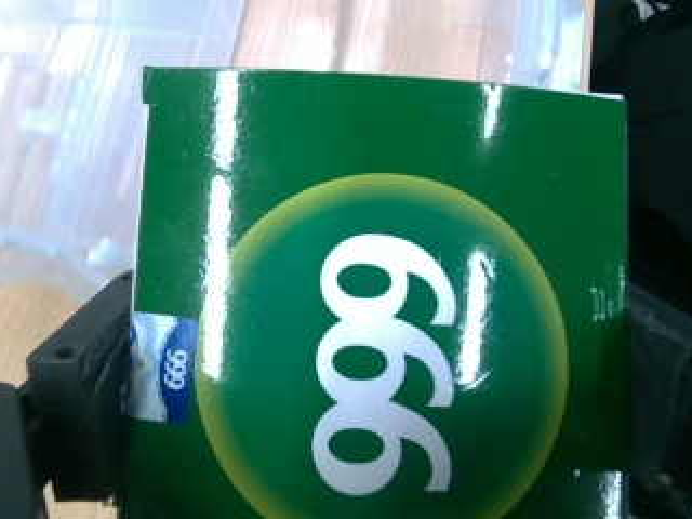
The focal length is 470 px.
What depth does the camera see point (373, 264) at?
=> about 71 mm
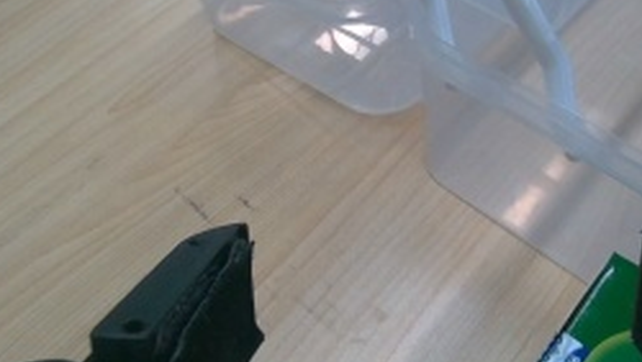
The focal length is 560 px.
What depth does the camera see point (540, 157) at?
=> about 226 mm
